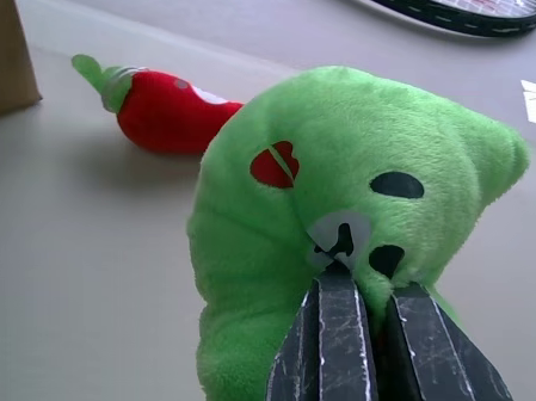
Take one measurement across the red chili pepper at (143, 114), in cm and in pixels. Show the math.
Physical size ≈ 4.1 cm
Endpoints: (133, 141), (161, 73)
Apparent size = √((161 - 133)² + (141 - 73)²) = 74 px
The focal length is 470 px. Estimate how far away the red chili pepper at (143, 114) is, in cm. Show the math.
Depth = focal length × physical size / apparent size = 470 × 4.1 / 74 = 26.0 cm
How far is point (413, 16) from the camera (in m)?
0.432
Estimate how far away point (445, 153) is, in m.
0.097
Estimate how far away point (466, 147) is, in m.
0.103
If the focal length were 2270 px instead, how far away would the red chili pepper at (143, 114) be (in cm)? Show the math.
Depth = focal length × physical size / apparent size = 2270 × 4.1 / 74 = 125.8 cm
